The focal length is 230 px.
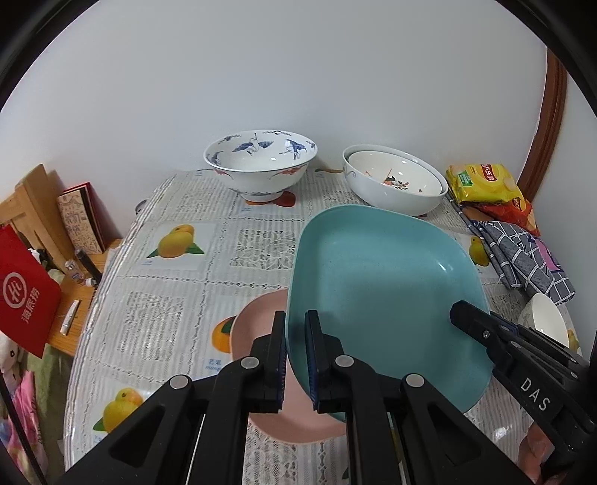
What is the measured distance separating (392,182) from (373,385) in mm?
427

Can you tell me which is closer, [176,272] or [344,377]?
[344,377]

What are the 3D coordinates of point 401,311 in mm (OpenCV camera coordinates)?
(73, 35, 143)

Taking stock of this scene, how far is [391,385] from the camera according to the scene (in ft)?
0.23

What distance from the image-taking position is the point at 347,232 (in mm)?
167

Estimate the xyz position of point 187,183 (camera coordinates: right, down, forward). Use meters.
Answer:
(-0.211, -0.150, 0.398)

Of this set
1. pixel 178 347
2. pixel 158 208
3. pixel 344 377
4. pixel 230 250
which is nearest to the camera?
pixel 344 377

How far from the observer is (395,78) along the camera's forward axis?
30.3 cm

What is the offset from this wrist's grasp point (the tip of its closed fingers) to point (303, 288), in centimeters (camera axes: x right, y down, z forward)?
(0.5, -1.7, 0.6)

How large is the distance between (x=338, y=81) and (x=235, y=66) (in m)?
0.19

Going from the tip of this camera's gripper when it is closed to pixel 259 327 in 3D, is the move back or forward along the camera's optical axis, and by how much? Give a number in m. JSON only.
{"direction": "forward", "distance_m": 0.079}

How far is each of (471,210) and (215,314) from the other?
51.0 centimetres

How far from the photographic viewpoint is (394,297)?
14.9cm

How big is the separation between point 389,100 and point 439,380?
0.46m

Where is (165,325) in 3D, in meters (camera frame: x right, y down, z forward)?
(-0.138, 0.071, 0.211)

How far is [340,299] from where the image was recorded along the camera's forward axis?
144mm

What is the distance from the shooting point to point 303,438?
13.6 cm

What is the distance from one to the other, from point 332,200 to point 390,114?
23.2 cm

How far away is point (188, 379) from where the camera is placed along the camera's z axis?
0.07 metres

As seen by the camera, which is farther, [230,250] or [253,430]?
[230,250]

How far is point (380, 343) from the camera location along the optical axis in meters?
0.13

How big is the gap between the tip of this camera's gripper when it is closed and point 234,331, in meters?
0.08

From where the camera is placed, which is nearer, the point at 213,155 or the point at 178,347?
the point at 178,347

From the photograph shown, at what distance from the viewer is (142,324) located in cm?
20.8

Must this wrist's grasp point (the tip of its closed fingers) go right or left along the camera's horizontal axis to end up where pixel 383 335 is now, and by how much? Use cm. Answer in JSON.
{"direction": "right", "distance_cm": 5.6}

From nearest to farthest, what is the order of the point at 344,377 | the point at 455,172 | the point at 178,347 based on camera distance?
the point at 344,377, the point at 178,347, the point at 455,172

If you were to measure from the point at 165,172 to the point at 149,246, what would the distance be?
0.24m
